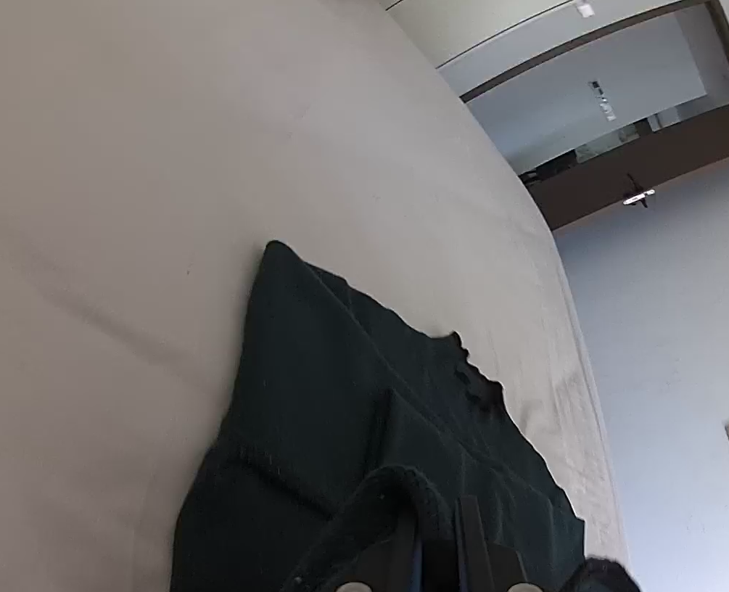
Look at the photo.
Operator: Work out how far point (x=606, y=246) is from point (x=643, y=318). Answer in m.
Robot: 0.500
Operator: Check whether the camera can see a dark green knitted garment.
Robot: yes
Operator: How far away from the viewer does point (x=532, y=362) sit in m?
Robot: 0.608
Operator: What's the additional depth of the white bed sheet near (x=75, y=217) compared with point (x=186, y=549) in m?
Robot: 0.035
